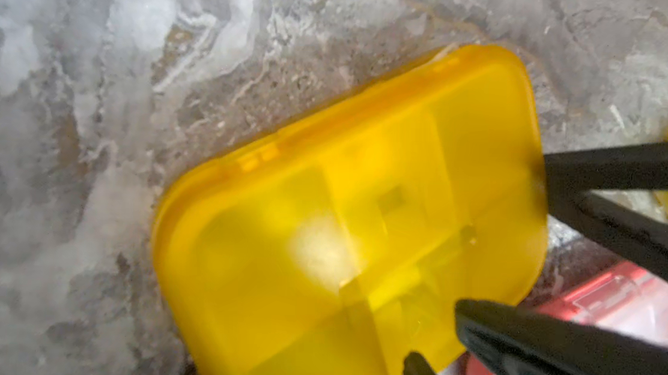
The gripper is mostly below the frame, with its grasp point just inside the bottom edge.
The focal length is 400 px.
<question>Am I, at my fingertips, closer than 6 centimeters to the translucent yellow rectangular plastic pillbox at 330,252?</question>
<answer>Yes.</answer>
